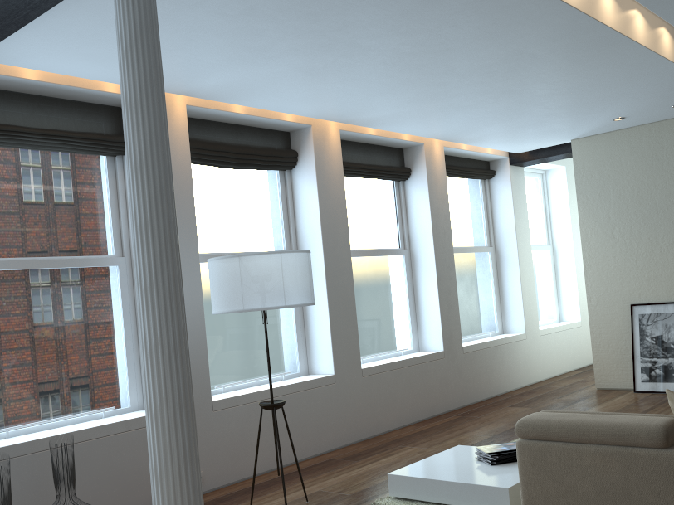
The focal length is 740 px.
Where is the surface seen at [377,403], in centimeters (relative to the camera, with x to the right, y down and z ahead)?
(39, 148, 717)

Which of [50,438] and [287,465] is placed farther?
[287,465]

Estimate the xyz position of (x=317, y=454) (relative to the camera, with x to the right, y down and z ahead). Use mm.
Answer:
(-173, 1789, 6474)

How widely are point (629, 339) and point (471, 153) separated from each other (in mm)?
2895

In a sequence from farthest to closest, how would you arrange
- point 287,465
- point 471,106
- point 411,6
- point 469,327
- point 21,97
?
point 469,327, point 471,106, point 287,465, point 21,97, point 411,6

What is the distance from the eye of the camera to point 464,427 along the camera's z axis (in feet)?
23.5

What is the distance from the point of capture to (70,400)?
5141mm

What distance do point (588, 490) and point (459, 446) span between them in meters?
2.06

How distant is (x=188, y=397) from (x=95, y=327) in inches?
119

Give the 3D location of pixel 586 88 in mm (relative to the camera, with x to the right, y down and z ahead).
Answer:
(2163, -1424, 6457)

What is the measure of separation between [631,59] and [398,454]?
368 centimetres

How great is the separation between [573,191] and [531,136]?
10.3 feet

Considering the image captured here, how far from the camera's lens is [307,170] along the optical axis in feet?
22.7

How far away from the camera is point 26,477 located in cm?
452

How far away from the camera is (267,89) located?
5582 mm

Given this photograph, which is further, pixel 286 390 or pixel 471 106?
pixel 471 106

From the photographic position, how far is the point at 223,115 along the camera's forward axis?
20.4 ft

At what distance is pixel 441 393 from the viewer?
802 centimetres

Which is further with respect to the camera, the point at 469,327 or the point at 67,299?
the point at 469,327

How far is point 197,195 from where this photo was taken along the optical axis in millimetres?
6250

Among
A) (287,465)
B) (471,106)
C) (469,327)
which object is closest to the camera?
(287,465)

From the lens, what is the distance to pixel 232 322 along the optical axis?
6341mm

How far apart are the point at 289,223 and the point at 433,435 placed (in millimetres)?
2430
